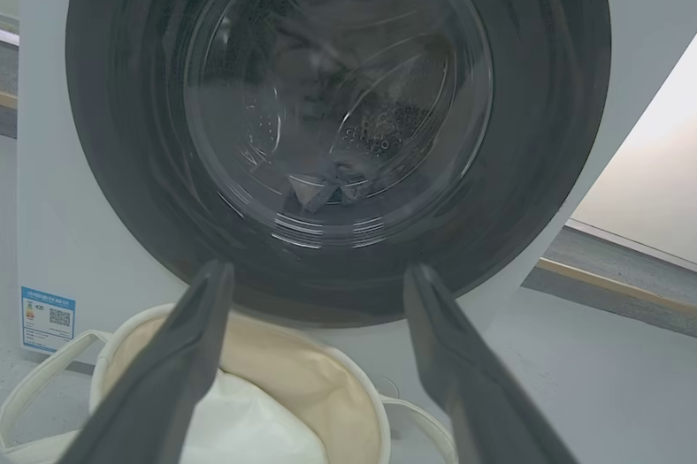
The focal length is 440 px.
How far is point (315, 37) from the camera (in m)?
0.428
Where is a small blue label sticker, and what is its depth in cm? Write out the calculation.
Pixel: (46, 308)
Endpoints: (22, 319), (73, 319)
Size in pixels = 73 − 22 = 51 px
Real size ≈ 7.0 cm
Distance = focal length × real size / size in pixels = 440 × 7.0 / 51 = 60.4 cm
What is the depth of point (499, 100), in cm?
42.9
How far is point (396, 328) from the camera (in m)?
0.590
